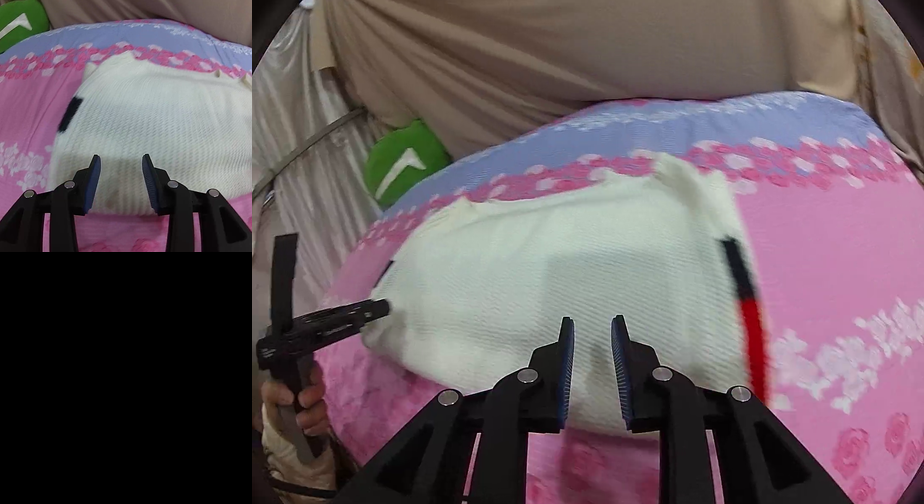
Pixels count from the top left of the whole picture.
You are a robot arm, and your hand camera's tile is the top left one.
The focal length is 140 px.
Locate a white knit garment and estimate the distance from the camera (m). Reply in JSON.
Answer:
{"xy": [167, 128], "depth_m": 0.164}

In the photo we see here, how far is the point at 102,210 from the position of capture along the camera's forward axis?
0.13 metres

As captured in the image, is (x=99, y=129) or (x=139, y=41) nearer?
(x=99, y=129)

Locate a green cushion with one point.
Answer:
(14,23)

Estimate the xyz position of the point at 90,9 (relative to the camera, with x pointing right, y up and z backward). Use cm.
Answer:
(-14.4, 48.4, -42.2)

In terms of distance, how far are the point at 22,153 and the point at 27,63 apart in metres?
0.28

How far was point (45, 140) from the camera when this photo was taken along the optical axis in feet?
0.61

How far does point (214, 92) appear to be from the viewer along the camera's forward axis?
0.20 meters

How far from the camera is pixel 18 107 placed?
0.22m

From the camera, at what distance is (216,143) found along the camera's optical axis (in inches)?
6.07

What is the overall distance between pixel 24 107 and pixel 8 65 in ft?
0.85

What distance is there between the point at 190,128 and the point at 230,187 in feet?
0.33

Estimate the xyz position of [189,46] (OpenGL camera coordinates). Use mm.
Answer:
(197, 242, -352)

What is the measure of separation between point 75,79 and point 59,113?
0.280ft

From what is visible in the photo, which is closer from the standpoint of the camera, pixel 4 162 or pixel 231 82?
pixel 4 162

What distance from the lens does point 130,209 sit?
12.7 cm

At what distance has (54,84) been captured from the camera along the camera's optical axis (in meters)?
0.24

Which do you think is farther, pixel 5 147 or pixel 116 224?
pixel 5 147

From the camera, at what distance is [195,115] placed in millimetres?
177
